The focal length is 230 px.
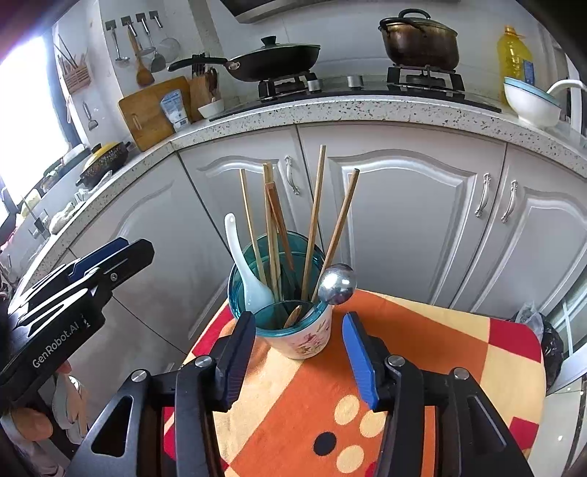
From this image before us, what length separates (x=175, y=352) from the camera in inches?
30.07

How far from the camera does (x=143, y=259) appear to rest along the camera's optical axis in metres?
0.128

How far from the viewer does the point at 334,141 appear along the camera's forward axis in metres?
0.416

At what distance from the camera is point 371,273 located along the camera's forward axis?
67.7 centimetres

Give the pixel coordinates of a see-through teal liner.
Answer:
(239, 290)

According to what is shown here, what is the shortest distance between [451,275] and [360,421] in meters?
0.494

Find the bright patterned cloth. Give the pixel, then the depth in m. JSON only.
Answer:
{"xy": [305, 404], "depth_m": 0.254}

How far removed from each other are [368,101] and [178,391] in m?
0.432

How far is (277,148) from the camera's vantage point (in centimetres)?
48.0

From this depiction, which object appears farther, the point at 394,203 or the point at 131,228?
the point at 131,228

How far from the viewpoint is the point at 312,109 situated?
359 millimetres

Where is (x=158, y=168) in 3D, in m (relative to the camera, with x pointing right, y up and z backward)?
(-0.429, 0.287, -0.573)

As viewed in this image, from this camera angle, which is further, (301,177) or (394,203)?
(301,177)

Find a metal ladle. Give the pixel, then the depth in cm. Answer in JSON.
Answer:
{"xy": [336, 283], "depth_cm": 21.0}

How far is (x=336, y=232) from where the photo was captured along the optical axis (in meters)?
0.202

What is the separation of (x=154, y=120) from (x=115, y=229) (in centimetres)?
54.4

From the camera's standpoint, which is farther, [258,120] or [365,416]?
[258,120]

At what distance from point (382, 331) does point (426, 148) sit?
13.27 inches

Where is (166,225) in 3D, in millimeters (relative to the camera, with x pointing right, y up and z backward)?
(-429, 118, -660)

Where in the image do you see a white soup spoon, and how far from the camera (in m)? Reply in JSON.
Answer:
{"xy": [244, 272], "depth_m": 0.257}

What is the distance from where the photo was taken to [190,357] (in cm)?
33.7
